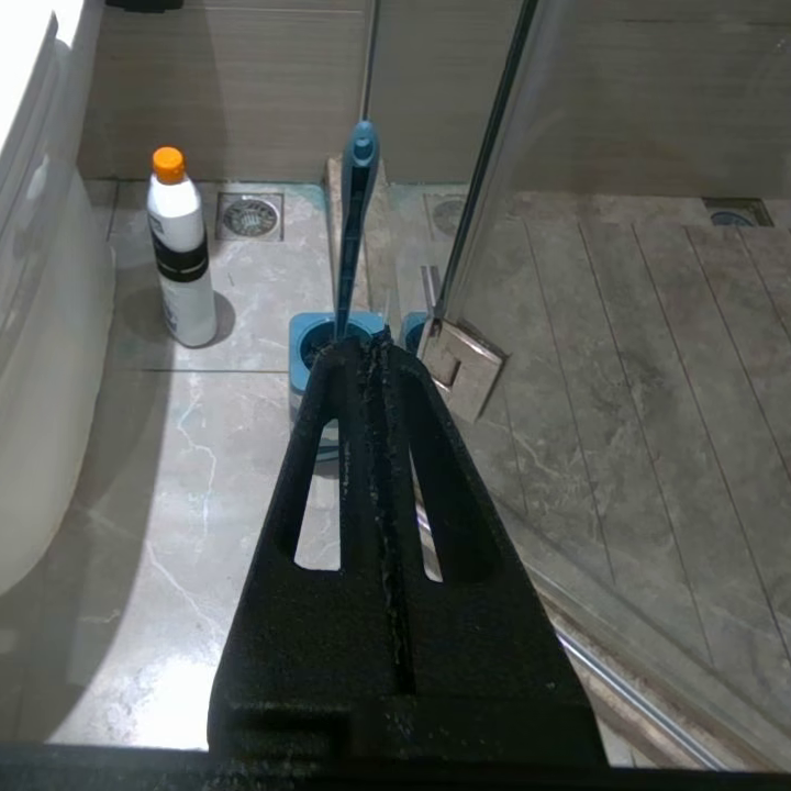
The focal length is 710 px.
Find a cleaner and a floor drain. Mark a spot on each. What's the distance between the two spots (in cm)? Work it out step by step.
Cleaner: pixel (175, 201), depth: about 75.6 cm
Floor drain: pixel (247, 215), depth: about 108.4 cm
Difference across the image: about 8.6 cm
Depth difference = 108.4 - 75.6 = 32.8 cm
Total distance = sqrt(difference across the image^2 + depth difference^2) = sqrt(8.6^2 + 32.8^2) = 33.9 cm
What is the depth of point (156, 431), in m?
0.880
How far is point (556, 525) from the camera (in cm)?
63.6
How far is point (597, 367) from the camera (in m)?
0.476
